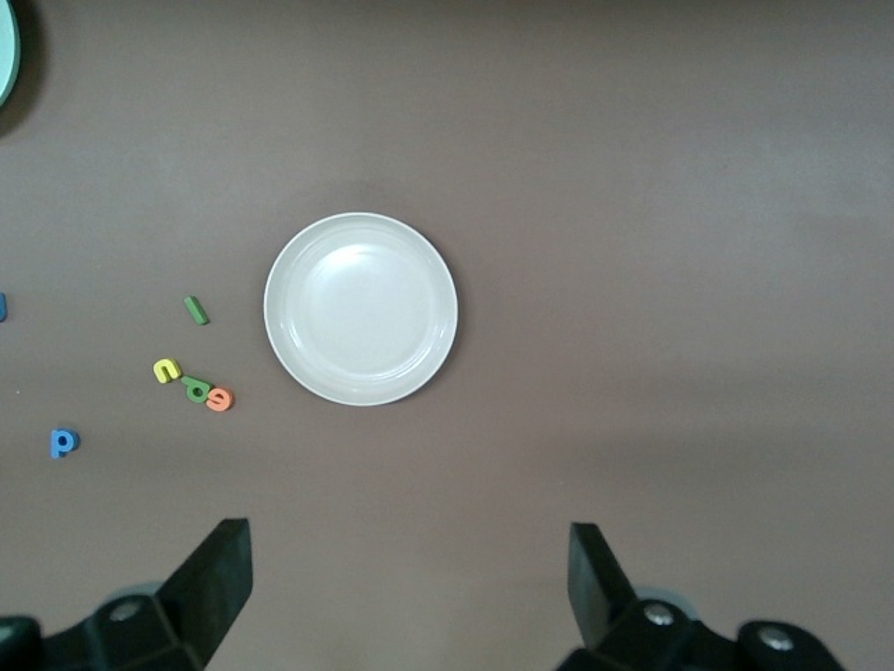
Operator: How far must you still advance to be level with the beige plate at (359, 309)?
Robot: 41.8 centimetres.
Operator: how far left-right is the beige plate relative to the hand
Robot: Left 8.1 centimetres.
Operator: In the gripper's camera frame: up or down to point at the beige plate?
Robot: Up.
